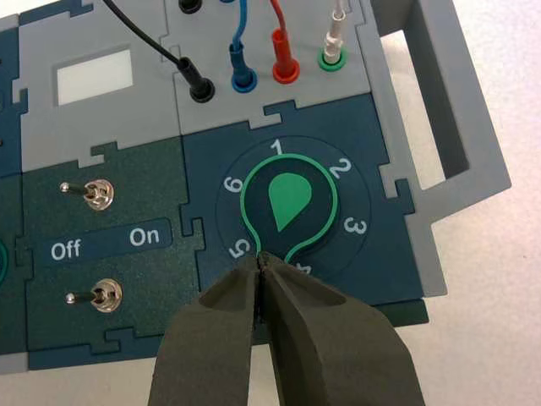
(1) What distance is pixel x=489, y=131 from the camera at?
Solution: 6.6 inches
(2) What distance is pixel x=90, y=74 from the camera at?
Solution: 7.9 inches
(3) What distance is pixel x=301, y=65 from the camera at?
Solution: 7.3 inches
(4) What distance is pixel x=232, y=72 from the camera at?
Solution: 7.4 inches
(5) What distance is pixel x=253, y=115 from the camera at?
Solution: 7.2 inches
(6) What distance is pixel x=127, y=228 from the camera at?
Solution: 7.0 inches
